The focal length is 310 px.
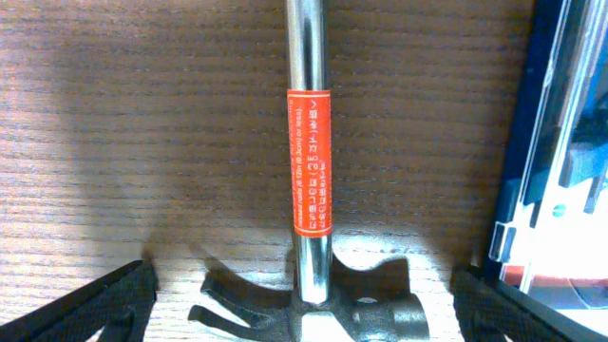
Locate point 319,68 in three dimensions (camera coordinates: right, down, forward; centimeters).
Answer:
(0.3, -2.2, 6.7)

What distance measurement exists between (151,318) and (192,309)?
29 mm

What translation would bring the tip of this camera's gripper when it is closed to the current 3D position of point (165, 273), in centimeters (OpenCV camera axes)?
(-4.3, -0.2, 0.2)

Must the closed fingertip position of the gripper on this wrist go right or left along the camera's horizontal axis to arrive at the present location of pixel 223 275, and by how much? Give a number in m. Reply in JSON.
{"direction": "left", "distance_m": 0.025}

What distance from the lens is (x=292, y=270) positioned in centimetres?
9.5

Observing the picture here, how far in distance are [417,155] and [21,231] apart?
0.119 meters

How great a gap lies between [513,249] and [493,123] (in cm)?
3.5

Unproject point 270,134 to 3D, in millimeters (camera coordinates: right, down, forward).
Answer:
(-10, -10, 82)

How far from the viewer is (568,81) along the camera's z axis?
69 millimetres

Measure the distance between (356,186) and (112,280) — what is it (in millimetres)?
68

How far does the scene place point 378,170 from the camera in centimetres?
8.4

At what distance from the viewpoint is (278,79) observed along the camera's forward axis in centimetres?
7.7

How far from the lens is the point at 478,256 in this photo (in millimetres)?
93

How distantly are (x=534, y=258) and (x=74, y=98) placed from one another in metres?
0.133

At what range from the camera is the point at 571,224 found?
8.3cm

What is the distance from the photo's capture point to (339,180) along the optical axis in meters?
0.086

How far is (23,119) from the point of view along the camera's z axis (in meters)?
0.082

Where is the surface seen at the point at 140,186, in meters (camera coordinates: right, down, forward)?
(-0.047, 0.004, 0.087)

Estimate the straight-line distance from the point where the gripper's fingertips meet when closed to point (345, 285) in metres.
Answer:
0.013

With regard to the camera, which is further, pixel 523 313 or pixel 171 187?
pixel 171 187

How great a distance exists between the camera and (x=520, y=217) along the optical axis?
79mm

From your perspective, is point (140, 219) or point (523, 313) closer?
point (523, 313)
